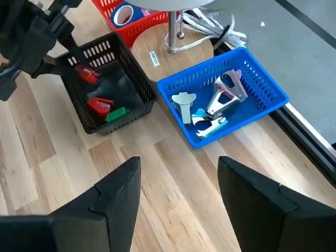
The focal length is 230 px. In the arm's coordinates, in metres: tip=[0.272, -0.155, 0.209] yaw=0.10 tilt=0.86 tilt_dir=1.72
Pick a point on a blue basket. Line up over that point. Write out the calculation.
Blue basket: at (262, 92)
Going straight down, the gripper lands at: (179, 218)
Error right in the picture ≈ 0.132 m
Error up in the picture ≈ 0.174 m
Picture right, in the arm's axes = (cos(yaw), sin(yaw)) = (cos(0.10), sin(0.10)) = (0.995, 0.100)
Picture up, in the arm's axes = (-sin(yaw), cos(yaw)) = (-0.100, 0.995)
Move = error right × picture right + error up × picture up = 0.132 × (0.995, 0.100) + 0.174 × (-0.100, 0.995) = (0.114, 0.186) m
Goal = tip + move = (0.272, -0.155) + (0.114, 0.186) = (0.386, 0.031) m
Distance to move = √(0.114² + 0.186²) = 0.218 m
Already lined up (within 0.02 m)? 0.218 ≥ 0.02, so no
